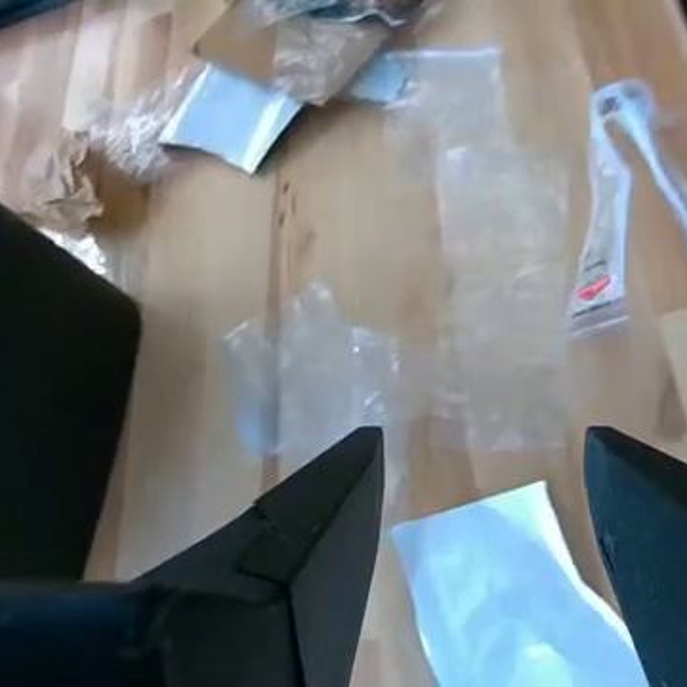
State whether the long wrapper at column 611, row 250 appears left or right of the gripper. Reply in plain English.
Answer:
Relative to the end effector, the long wrapper at column 611, row 250 falls on the right.
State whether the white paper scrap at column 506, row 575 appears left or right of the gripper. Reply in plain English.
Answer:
Relative to the end effector, the white paper scrap at column 506, row 575 falls on the right.
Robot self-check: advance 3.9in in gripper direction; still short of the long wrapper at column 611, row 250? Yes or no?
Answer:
yes
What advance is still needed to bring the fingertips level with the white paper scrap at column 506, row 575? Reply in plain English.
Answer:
Measured along the approach axis, the fingertips are short of the white paper scrap at column 506, row 575 by 0.099m.
